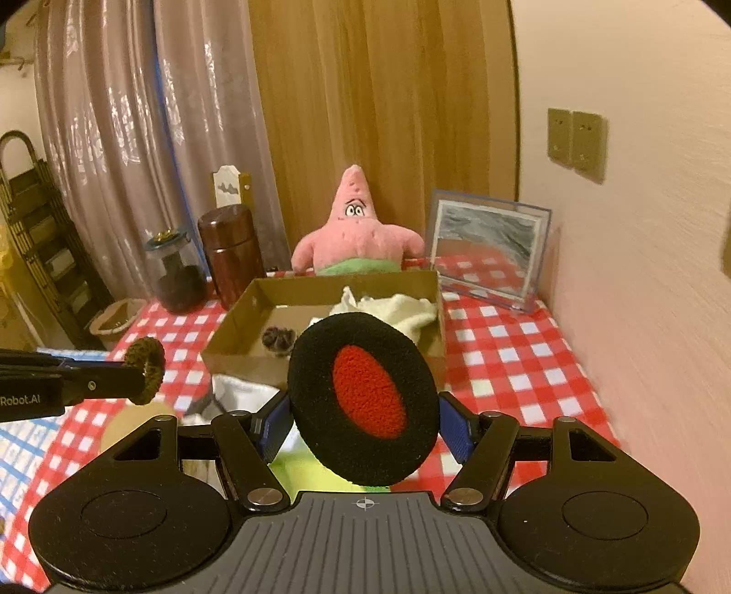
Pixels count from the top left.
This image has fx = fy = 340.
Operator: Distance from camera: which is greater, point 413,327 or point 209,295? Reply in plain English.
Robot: Point 209,295, by depth.
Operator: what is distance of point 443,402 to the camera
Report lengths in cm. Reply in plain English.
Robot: 12.8 cm, roughly.
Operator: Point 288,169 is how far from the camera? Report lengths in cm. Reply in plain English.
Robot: About 63.4 cm from the camera.
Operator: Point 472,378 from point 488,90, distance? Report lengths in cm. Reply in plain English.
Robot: Roughly 52.7 cm in a straight line.
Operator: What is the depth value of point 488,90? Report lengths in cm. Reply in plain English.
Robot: About 51.5 cm from the camera.
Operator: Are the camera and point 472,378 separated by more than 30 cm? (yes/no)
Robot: Yes
